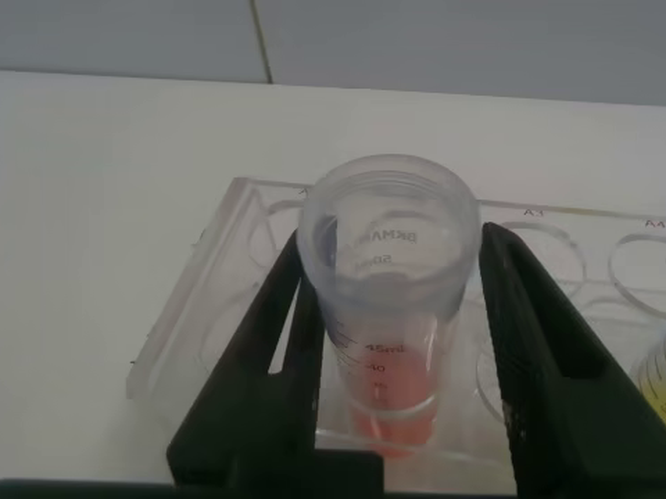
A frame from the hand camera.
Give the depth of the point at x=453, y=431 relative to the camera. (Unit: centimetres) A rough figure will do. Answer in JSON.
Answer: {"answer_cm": 16}
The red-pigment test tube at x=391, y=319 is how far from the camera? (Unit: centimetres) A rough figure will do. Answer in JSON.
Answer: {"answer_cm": 10}
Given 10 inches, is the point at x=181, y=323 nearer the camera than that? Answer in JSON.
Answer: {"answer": true}
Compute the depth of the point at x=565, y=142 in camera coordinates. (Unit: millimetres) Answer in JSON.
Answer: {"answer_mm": 269}
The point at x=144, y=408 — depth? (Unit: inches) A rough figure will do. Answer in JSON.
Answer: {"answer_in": 7}
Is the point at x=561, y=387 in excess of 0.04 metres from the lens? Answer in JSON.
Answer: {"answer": true}
